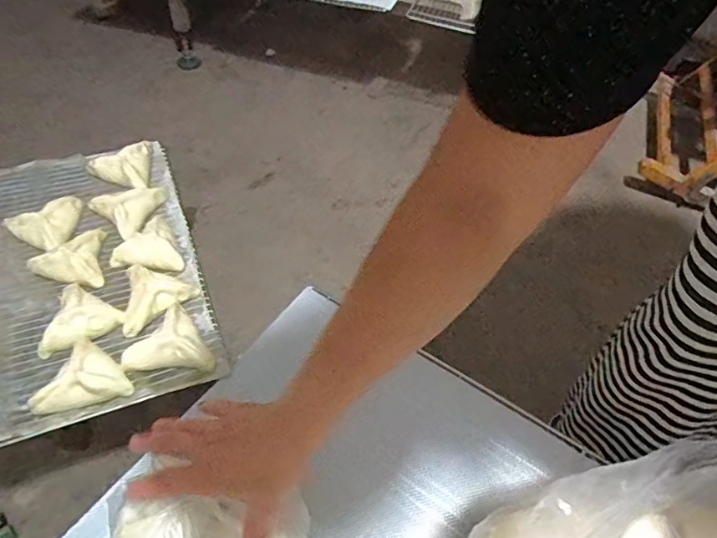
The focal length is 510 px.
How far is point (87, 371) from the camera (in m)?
0.569
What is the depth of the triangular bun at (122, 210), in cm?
81.9
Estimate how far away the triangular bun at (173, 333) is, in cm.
63.7
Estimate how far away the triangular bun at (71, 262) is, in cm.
73.5
